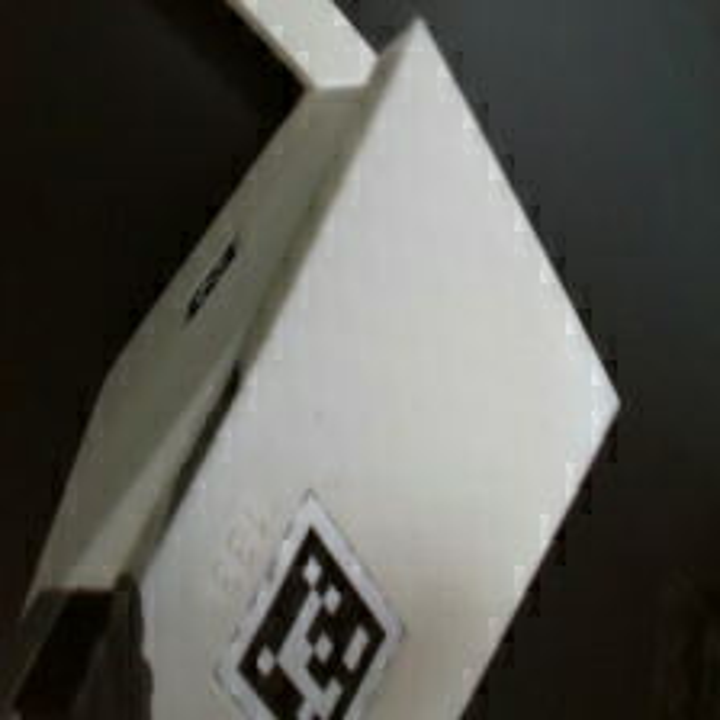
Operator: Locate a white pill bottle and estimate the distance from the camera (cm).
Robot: Not visible.
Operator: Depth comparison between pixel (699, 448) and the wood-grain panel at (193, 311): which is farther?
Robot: No wood-grain panel visible.
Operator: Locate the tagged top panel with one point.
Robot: (371, 355)
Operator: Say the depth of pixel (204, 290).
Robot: 17 centimetres.
